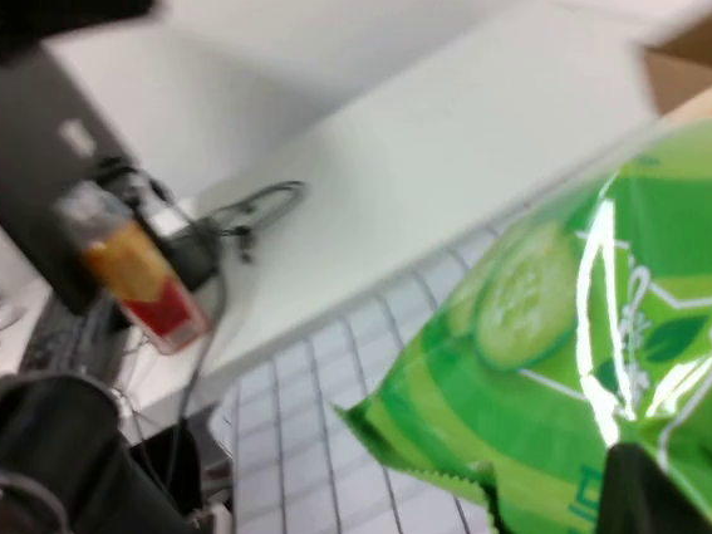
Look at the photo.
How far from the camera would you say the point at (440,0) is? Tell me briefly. The point at (440,0) lies at roughly 1316 millimeters from the camera.
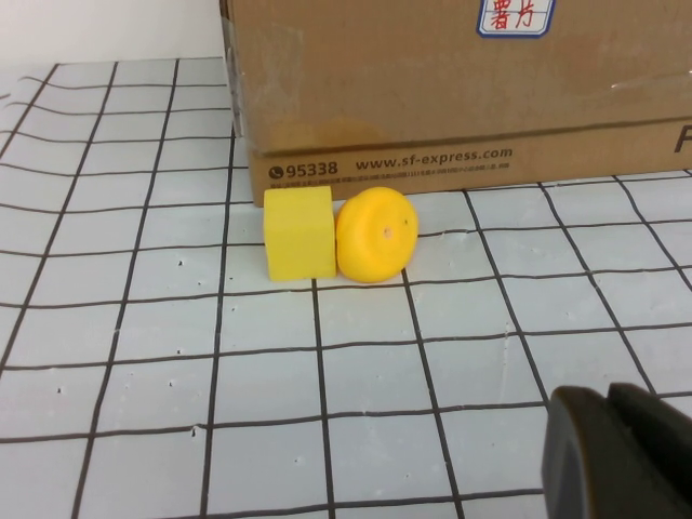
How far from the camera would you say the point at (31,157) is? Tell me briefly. The point at (31,157) lies at roughly 431 millimeters from the camera.
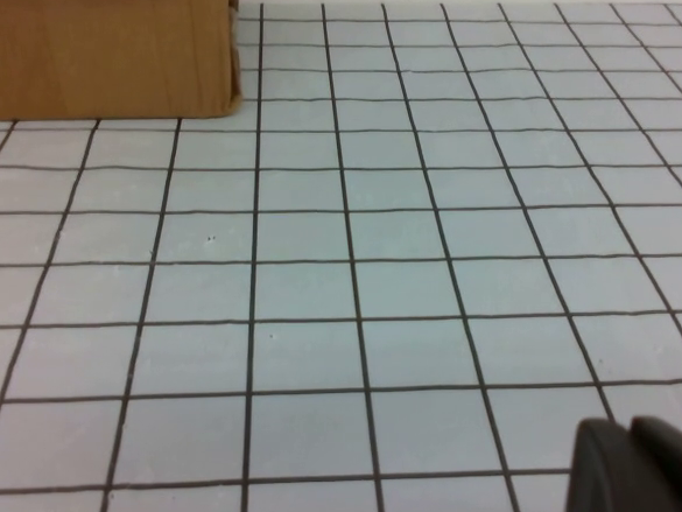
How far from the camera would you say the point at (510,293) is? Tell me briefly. The point at (510,293) lies at roughly 340 millimeters from the camera.
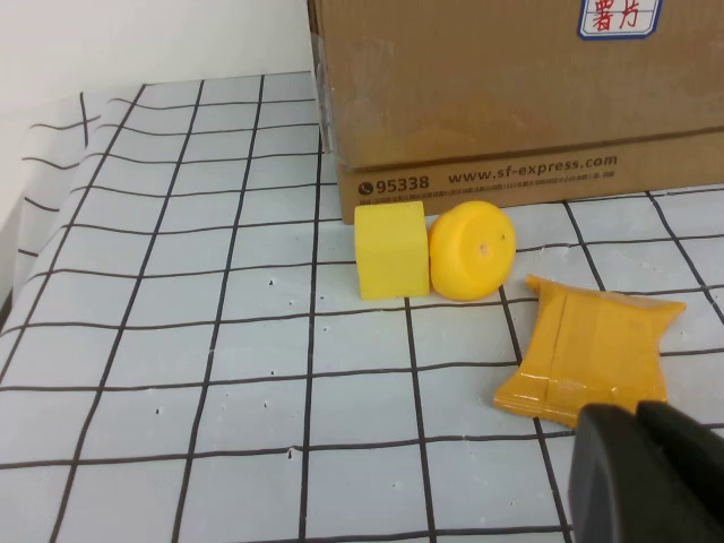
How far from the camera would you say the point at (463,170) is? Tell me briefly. The point at (463,170) lies at roughly 374 millimeters from the camera.
